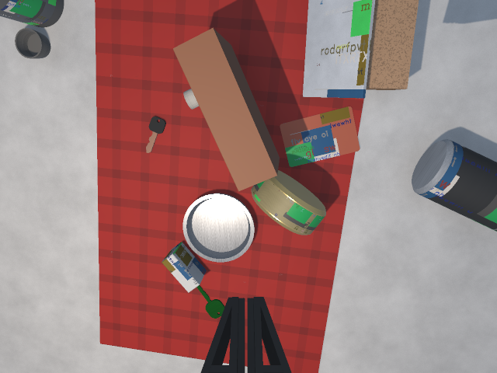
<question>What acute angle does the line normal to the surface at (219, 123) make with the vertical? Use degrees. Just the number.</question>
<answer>0</answer>
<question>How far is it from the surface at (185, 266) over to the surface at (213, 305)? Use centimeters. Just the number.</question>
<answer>8.5</answer>
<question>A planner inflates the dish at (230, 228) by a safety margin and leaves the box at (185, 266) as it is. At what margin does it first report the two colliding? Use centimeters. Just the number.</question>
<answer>1.1</answer>
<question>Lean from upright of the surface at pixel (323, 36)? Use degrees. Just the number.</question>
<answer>38</answer>
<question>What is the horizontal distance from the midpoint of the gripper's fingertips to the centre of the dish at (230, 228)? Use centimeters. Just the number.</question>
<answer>11.6</answer>
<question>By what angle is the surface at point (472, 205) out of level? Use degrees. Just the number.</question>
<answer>33</answer>
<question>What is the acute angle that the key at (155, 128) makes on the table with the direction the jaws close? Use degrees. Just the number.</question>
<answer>66</answer>
